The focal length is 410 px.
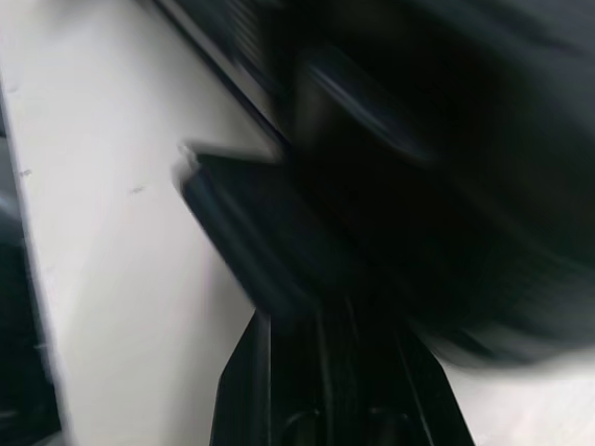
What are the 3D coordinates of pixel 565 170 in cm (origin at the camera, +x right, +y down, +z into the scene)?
(4.5, -0.9, 6.9)

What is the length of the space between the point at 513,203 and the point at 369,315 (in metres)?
0.03

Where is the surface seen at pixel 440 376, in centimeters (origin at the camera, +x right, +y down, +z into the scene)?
(2.2, 2.4, 6.4)

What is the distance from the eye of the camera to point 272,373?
63 millimetres

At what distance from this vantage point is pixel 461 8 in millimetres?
79

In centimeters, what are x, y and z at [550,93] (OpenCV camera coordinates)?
(4.5, -2.3, 7.4)

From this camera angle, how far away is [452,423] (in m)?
0.06

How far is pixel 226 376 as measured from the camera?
66mm

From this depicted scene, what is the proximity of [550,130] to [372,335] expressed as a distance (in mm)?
46

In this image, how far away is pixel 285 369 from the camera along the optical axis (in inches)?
2.51

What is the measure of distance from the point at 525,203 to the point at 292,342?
48 millimetres

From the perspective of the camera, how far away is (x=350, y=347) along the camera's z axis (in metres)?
0.07

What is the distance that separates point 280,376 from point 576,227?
56 mm

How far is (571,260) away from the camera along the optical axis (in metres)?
0.07

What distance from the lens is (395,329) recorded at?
7.0cm

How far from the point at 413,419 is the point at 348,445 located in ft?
0.03

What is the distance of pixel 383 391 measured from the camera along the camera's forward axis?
2.43 inches

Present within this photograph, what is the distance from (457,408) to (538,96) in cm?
5.6
